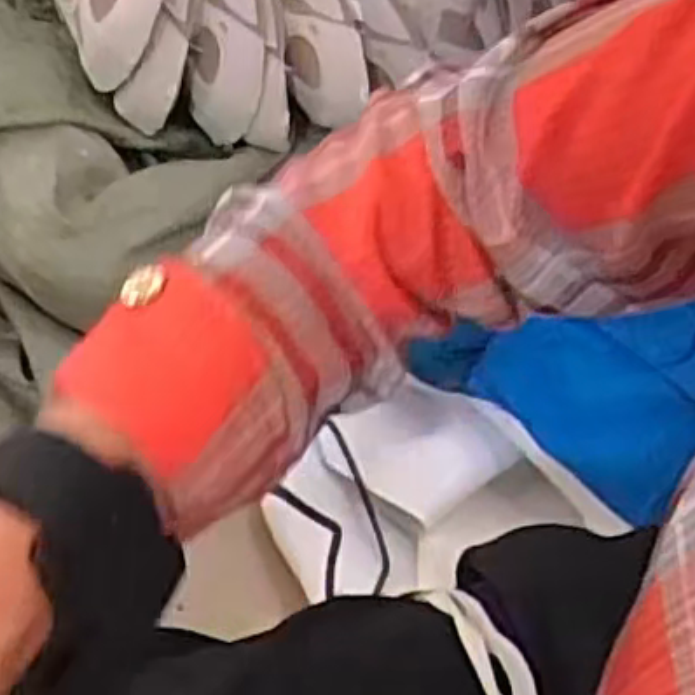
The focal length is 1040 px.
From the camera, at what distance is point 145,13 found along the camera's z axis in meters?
0.738

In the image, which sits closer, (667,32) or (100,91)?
(667,32)

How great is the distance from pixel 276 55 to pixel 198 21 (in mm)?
65

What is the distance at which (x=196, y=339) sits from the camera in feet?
0.914

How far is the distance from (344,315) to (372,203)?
33 mm

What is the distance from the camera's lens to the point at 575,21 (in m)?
0.297

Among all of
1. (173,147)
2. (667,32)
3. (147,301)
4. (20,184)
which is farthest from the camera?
(173,147)

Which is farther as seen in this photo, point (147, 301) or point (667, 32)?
point (147, 301)

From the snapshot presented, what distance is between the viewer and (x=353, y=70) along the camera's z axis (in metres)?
0.784

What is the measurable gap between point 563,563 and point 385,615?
96 mm

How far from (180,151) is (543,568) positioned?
0.464 meters

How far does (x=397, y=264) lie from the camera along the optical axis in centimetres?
30.6

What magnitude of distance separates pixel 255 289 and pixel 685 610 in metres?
0.131

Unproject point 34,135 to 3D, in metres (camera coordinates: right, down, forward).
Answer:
(-0.234, -0.158, 0.747)

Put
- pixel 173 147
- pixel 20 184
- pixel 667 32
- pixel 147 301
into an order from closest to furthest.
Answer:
pixel 667 32 → pixel 147 301 → pixel 20 184 → pixel 173 147

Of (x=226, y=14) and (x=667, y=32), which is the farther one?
(x=226, y=14)

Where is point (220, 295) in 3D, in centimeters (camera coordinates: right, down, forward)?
(-3.5, -1.4, 28.3)

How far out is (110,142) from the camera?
2.528ft

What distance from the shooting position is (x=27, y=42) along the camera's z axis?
0.811 metres

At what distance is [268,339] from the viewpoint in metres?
0.283

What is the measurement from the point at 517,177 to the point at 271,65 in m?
0.527

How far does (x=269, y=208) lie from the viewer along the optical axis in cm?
29.7

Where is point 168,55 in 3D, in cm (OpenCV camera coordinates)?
(-13.3, -21.9, 75.1)
